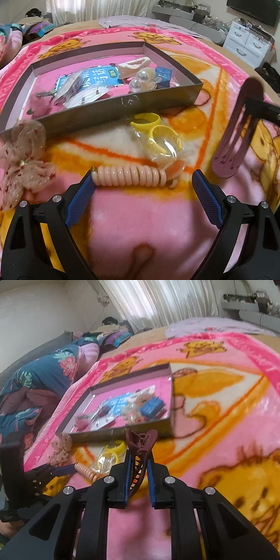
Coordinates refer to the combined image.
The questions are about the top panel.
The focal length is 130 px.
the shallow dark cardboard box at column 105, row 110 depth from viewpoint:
0.139 metres
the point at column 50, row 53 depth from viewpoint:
0.317 metres
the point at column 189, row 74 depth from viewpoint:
0.192 metres
